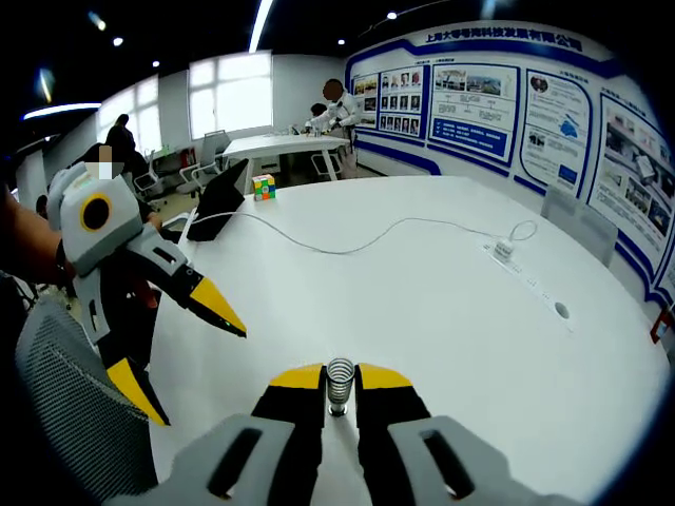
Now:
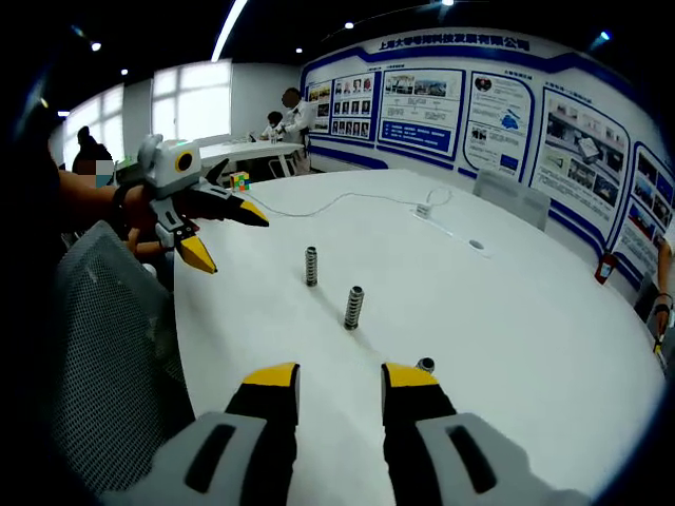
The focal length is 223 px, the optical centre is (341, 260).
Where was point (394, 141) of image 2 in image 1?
[446, 141]
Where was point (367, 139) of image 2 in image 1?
[417, 137]
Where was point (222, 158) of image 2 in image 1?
[259, 152]
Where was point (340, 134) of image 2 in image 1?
[388, 130]
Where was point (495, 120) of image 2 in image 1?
[553, 125]
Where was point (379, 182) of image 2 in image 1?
[440, 198]
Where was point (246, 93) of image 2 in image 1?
[288, 84]
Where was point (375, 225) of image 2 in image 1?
[445, 277]
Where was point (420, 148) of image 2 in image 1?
[474, 150]
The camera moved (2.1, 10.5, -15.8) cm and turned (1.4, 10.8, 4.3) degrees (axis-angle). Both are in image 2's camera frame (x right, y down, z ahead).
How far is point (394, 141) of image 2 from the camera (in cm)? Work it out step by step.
Same point in image 1: (446, 141)
Lens distortion: too large to triangulate
Estimated depth ~ 247.5 cm
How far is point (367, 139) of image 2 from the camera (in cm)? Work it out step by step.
Same point in image 1: (417, 137)
Lens distortion: too large to triangulate
Estimated depth ~ 284.1 cm
